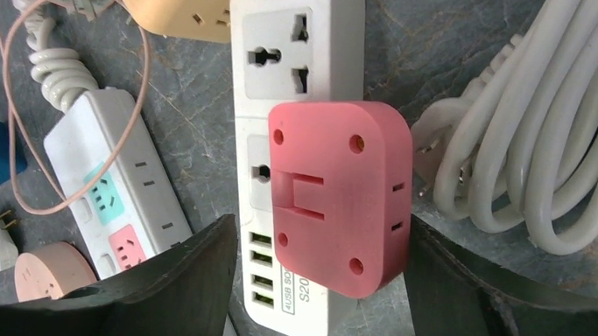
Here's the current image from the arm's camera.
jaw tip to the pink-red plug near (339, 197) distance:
35 millimetres
